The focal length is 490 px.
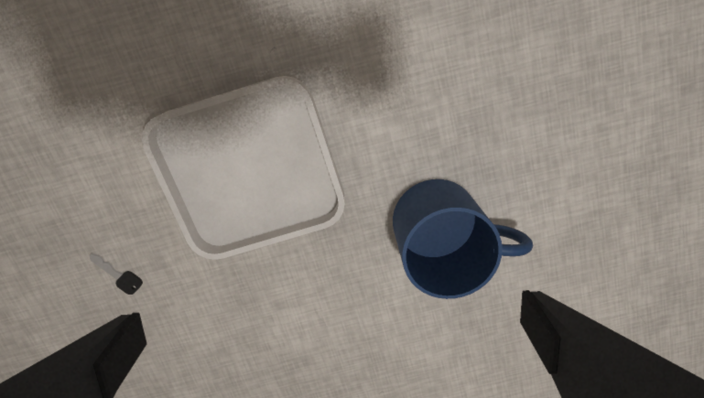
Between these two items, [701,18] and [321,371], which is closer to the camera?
[701,18]

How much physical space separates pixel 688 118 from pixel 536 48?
158 millimetres

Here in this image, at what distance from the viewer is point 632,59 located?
1.346ft

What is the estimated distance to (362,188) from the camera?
17.42 inches

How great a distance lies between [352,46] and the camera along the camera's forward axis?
0.40 m

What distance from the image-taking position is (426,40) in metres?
0.40

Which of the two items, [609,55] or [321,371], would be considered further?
[321,371]

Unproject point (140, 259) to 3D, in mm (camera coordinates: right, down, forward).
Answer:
(-198, 57, 460)

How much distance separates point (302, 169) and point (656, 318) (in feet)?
1.30

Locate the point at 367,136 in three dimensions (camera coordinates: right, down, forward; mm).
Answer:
(14, -55, 427)

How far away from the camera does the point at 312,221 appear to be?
1.449 ft

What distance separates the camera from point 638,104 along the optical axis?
1.388 ft

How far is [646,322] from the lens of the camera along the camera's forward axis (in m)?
0.50

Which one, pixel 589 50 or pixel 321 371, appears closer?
pixel 589 50

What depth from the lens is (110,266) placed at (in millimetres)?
458

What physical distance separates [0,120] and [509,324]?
501 millimetres

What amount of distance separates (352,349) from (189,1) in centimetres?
35.3
